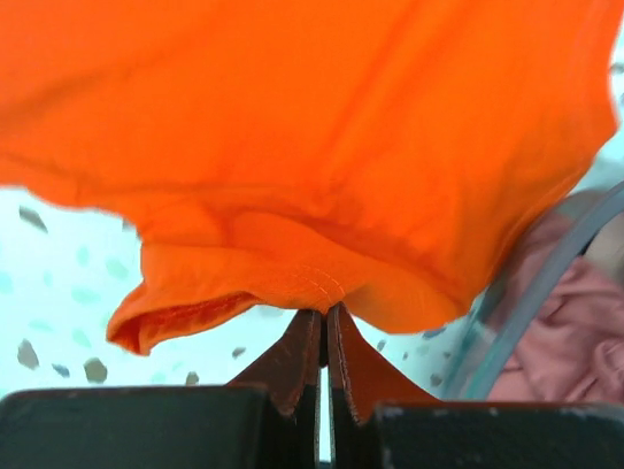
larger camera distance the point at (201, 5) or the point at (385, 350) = the point at (385, 350)
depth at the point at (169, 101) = 25 cm
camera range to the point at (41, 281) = 27 cm
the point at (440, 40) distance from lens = 25 cm
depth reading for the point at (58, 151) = 25 cm
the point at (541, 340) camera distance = 26 cm
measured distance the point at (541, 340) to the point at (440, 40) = 18 cm
